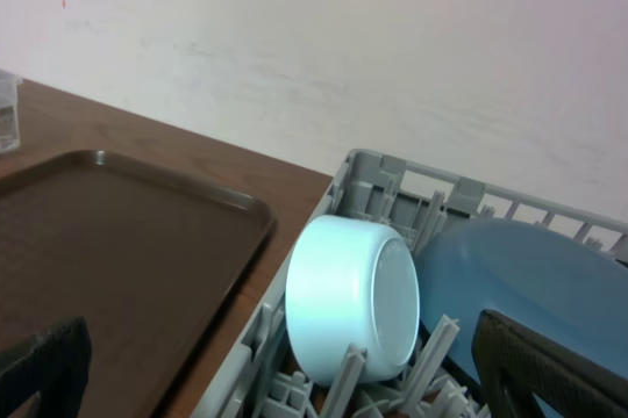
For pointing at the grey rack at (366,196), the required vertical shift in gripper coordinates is down.
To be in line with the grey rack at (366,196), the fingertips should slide 4.3 inches right.
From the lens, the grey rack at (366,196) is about 19.4 inches away.
